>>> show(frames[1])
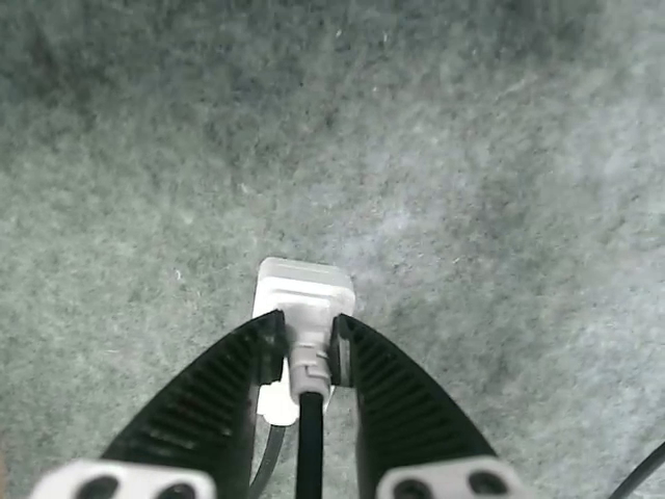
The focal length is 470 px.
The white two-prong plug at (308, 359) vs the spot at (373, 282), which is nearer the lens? white two-prong plug at (308, 359)
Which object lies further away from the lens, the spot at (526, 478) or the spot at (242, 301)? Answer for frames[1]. spot at (526, 478)
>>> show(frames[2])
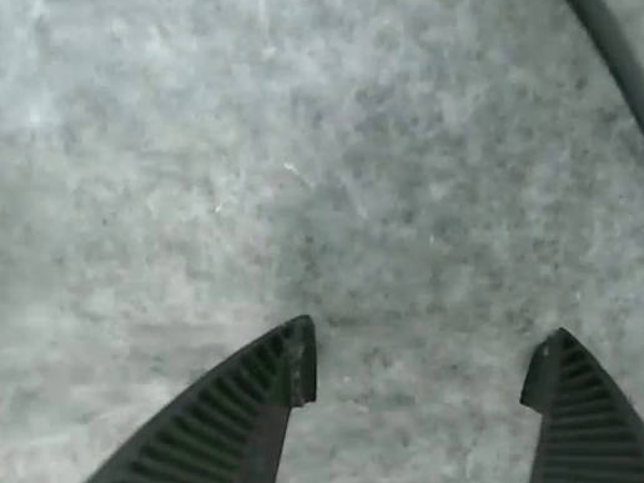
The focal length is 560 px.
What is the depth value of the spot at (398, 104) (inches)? 4.6
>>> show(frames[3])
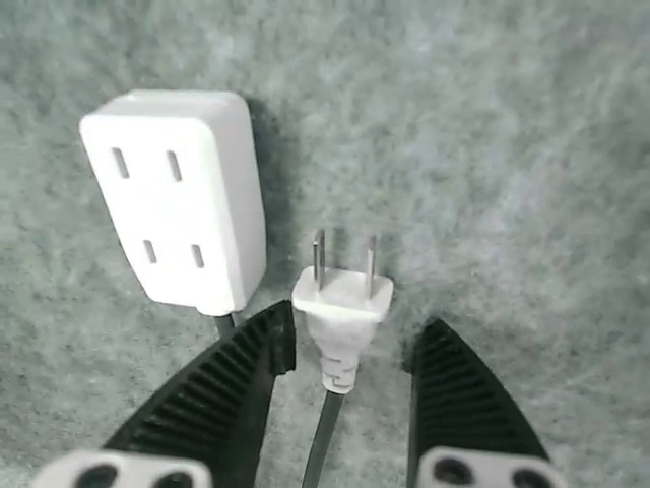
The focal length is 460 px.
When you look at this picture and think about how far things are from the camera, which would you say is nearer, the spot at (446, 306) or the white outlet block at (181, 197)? white outlet block at (181, 197)
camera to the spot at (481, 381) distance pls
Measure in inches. 3.7
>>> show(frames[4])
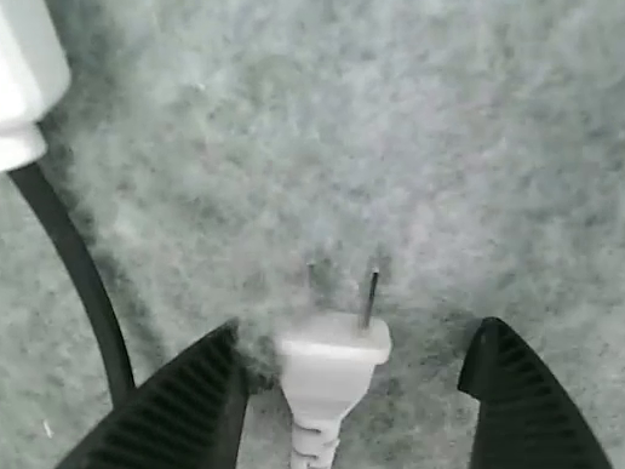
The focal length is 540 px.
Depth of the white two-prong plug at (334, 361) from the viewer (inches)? 4.5
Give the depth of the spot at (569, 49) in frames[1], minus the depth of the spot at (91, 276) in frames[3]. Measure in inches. -1.1
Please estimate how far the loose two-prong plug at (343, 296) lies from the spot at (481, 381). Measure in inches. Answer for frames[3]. 1.4
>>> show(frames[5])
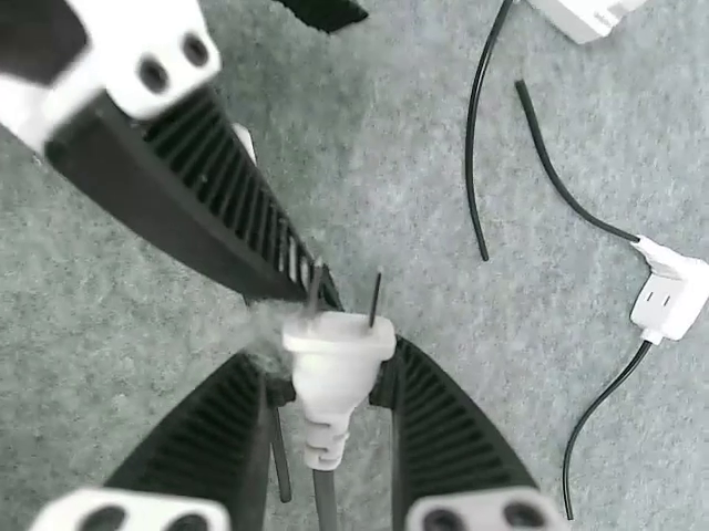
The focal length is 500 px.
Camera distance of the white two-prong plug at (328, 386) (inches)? 4.5
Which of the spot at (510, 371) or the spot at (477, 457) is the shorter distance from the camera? spot at (477, 457)
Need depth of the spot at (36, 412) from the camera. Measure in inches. 7.9
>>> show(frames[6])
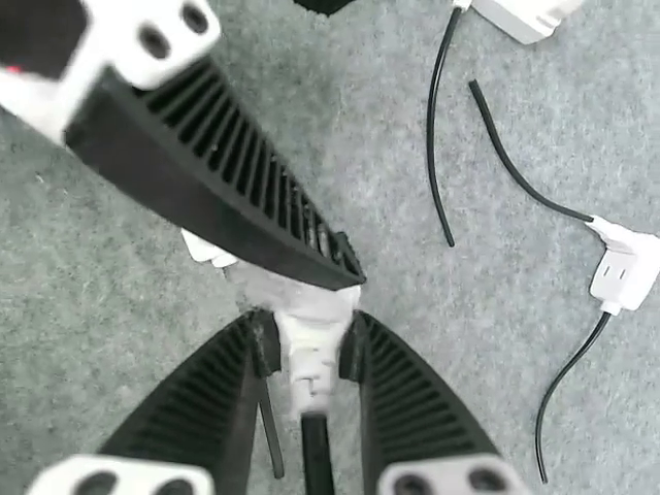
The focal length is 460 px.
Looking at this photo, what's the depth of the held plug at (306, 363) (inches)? 4.5
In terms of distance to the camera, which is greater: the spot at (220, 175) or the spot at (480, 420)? spot at (480, 420)
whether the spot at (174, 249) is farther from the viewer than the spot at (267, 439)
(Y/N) N.
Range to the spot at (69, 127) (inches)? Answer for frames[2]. 4.8
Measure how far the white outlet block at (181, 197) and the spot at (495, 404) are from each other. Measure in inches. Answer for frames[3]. 3.0
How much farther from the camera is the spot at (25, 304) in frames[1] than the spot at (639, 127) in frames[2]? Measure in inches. 1.6
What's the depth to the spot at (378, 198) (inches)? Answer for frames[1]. 5.2
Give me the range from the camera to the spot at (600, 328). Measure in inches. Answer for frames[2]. 4.7
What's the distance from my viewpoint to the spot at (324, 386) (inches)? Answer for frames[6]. 4.5
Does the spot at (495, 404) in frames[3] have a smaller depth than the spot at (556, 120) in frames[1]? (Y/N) Y.
